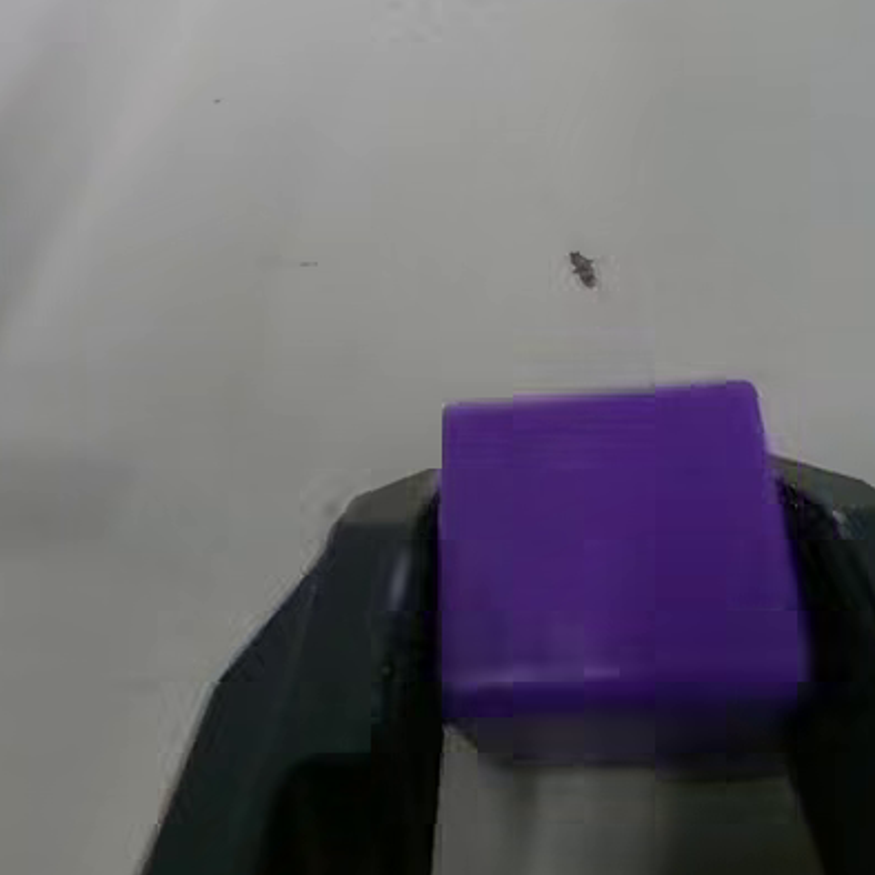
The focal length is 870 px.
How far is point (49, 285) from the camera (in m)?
0.143
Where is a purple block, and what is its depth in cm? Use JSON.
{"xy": [618, 598], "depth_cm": 7.2}
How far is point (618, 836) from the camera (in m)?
0.085
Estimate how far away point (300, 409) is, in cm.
12.0
